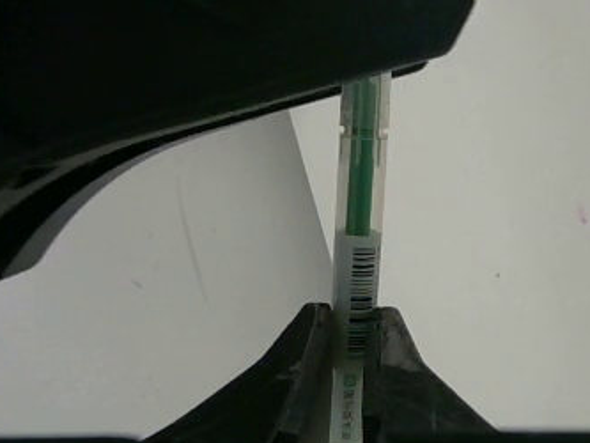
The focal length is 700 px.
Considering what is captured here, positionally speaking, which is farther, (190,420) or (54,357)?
(54,357)

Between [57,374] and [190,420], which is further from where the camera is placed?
[57,374]

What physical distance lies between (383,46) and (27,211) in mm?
94

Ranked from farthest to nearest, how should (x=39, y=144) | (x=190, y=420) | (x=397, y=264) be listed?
(x=397, y=264), (x=39, y=144), (x=190, y=420)

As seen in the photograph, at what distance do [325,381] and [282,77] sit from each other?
0.177 feet

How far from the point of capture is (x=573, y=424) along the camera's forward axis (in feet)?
1.04

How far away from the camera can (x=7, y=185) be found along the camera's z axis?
0.389 feet

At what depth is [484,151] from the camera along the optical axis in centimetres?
37.0

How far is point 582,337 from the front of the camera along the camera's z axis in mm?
300

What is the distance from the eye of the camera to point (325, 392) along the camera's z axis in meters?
0.12

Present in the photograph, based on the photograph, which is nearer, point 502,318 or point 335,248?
point 335,248

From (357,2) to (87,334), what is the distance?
2.304 ft

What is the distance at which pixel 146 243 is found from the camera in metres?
0.82

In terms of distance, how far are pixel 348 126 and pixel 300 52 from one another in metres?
0.02

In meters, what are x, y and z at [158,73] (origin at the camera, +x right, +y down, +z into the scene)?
(-0.022, -0.024, 0.119)

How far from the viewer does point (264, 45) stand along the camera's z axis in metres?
0.12

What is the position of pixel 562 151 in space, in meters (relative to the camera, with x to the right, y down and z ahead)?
(0.119, -0.031, 0.297)

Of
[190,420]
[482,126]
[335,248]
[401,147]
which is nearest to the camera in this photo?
[190,420]

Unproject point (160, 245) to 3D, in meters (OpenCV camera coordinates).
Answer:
(-0.154, 0.028, 0.825)

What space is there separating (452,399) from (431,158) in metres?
0.37

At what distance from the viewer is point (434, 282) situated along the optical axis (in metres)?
0.47

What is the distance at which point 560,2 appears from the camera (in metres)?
0.28

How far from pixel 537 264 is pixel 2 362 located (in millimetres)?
598
